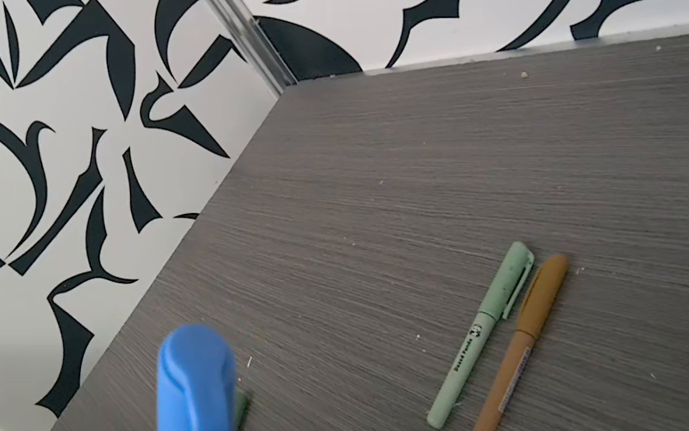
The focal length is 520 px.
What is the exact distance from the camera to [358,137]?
63.0cm

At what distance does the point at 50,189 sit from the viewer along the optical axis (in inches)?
24.37

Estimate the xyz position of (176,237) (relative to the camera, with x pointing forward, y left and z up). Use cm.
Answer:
(76.5, 25.7, -3.3)

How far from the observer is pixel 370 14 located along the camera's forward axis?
0.679 m

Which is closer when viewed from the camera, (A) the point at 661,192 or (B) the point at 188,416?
(B) the point at 188,416

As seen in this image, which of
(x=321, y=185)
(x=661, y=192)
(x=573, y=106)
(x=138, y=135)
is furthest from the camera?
(x=138, y=135)

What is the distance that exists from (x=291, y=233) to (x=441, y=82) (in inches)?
8.82

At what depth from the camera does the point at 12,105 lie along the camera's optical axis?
1.874 ft

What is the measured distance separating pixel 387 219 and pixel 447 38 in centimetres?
24.6

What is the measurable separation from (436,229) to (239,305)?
21.3cm

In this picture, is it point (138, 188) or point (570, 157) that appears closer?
point (570, 157)

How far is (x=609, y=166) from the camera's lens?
447 millimetres

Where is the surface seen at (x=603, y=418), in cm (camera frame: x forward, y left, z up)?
(34.4, -13.4, -10.4)

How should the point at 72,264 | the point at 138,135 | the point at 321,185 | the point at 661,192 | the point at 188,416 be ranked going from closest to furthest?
the point at 188,416, the point at 661,192, the point at 321,185, the point at 72,264, the point at 138,135

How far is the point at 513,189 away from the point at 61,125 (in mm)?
527

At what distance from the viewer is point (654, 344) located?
357 millimetres

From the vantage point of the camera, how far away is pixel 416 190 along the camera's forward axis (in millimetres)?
529

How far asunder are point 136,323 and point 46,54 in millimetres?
349

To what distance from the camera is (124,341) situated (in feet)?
2.029

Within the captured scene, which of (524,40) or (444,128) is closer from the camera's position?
(444,128)

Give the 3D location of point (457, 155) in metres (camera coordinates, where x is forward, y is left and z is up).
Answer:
(0.531, -0.096, 0.052)

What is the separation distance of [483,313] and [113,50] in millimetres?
554

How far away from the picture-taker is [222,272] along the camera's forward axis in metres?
0.601
